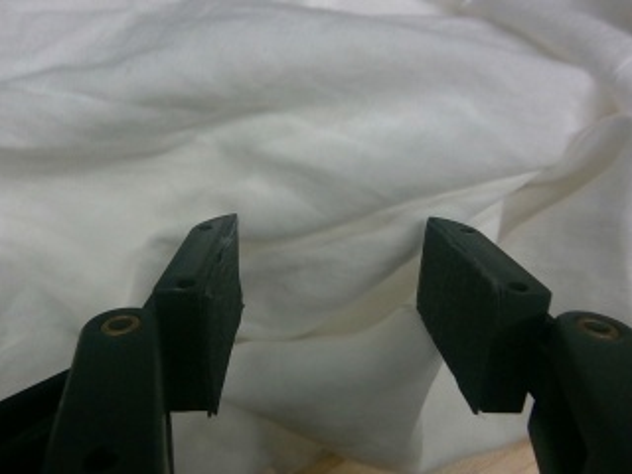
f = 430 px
Operator: What is the distance between pixel <340, 245> and the cloth at <267, 129>, measured point to point?
Robot: 5.0 cm
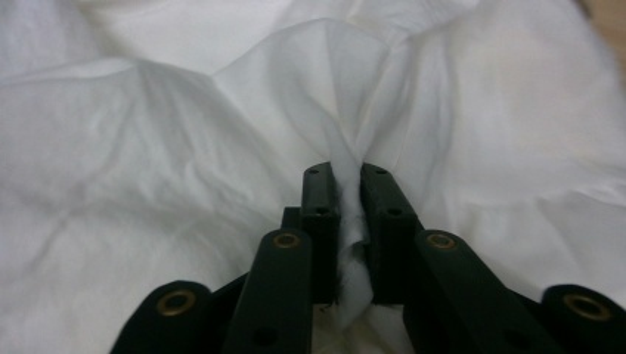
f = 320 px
Operator: What is the distance between pixel <560, 62> and pixel <282, 134>, measured point to point?
Robot: 16.3 cm
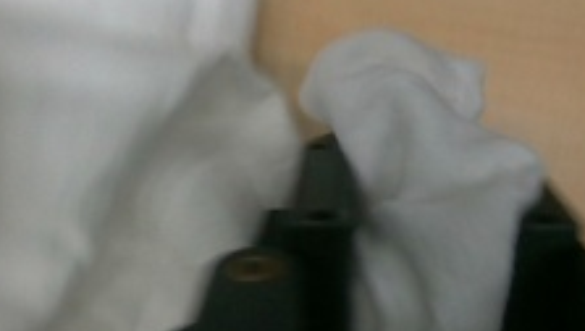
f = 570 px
Operator: What is the distance between pixel <72, 148> and the skirt at <413, 156>, measured point to point?
Robot: 8.5 cm
